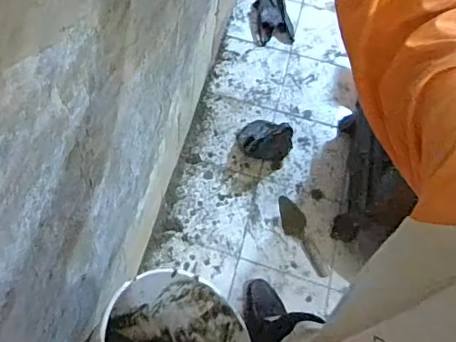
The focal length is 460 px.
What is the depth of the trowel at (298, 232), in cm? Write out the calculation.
Opposite edges: (287, 197), (317, 275)
Real size ~ 28.9 cm
Size in pixels = sqrt((317 - 287)**2 + (275 - 197)**2) = 84 px
Distance = focal length * real size / size in pixels = 460 * 28.9 / 84 = 158.3 cm
